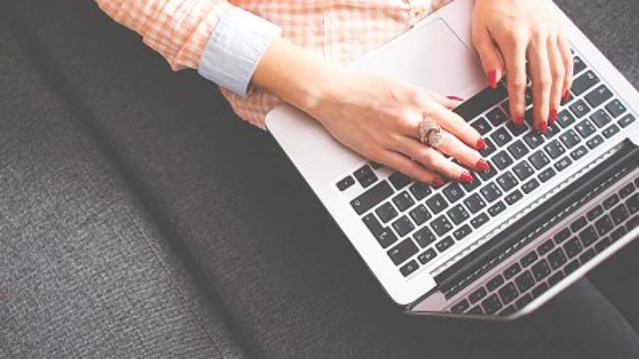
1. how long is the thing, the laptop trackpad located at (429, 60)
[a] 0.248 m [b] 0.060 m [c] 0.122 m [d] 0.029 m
c
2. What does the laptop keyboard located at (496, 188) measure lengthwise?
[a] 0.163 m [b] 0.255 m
b
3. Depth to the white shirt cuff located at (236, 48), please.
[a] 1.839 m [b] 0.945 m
b
